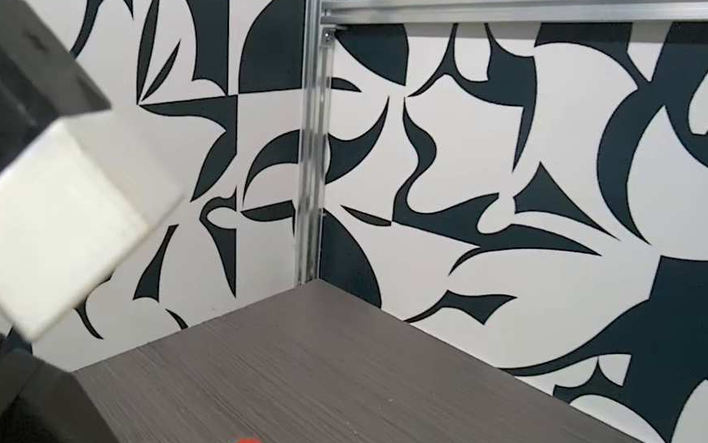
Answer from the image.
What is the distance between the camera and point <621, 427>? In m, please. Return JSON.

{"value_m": 0.688}

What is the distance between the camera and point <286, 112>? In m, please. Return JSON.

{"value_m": 0.871}

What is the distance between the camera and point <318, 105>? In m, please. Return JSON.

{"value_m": 0.893}

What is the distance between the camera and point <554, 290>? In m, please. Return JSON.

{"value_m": 0.716}

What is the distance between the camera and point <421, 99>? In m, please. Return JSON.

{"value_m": 0.790}

